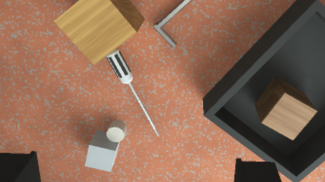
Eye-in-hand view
- What's the camera depth reading for the block at (101, 20)?
- 0.298 m
- the hex key at (179, 9) further than 0.5 m from cam
- no
- What depth would a depth sensor at the camera report for the cap at (116, 131)?
- 0.395 m
- Report the depth value at the surface at (134, 142).
- 0.420 m
- Please report the distance between the lens and the cube at (284, 108).
- 0.331 m
- How far is the tray at (313, 73) from where the picture was taken?
- 0.355 m
- Not the pixel distance, the real one: how far is the block at (101, 20) from the cube at (284, 108)?
- 0.203 m
- the depth at the screwdriver at (126, 78)?
- 0.366 m
